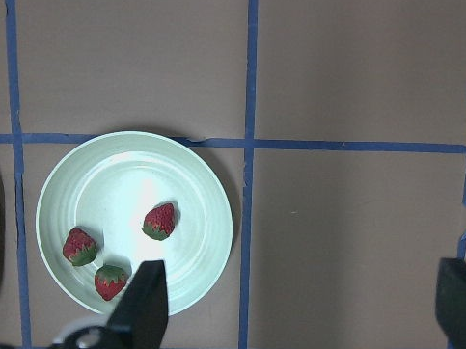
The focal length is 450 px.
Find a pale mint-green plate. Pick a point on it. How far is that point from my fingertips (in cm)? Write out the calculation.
Where the fingertips would meet: pixel (300, 271), depth ≈ 15.9 cm
Pale mint-green plate: pixel (102, 188), depth ≈ 46.2 cm
Ahead = object depth − fingertip depth = 46.2 − 15.9 = 30.3 cm
Right of the fingertips ≈ -18.1 cm
Down from the fingertips ≈ -1.2 cm
Straight-line distance = √(ahead² + right² + down²) = √(30.3² + (-18.1)² + (-1.2)²) = 35.3 cm
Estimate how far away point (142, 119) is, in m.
0.460
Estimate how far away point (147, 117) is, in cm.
46.0
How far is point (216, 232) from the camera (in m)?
0.465
